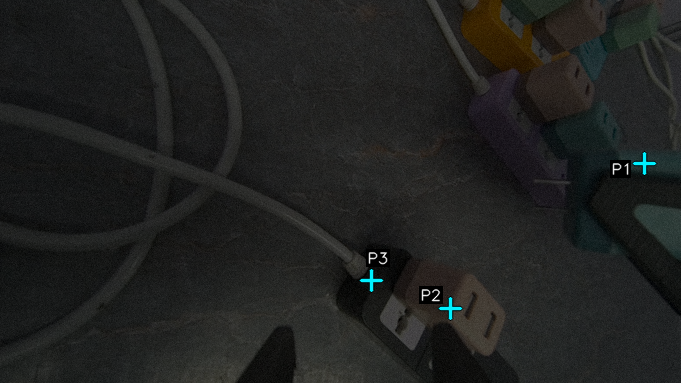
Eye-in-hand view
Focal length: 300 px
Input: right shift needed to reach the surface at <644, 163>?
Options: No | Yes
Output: Yes
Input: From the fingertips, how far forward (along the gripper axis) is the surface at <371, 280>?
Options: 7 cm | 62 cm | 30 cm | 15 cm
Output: 7 cm
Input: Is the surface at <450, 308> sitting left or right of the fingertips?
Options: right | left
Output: right
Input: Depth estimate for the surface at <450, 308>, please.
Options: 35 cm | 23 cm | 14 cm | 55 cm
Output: 14 cm
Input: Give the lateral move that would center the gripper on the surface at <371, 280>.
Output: Right 1 cm
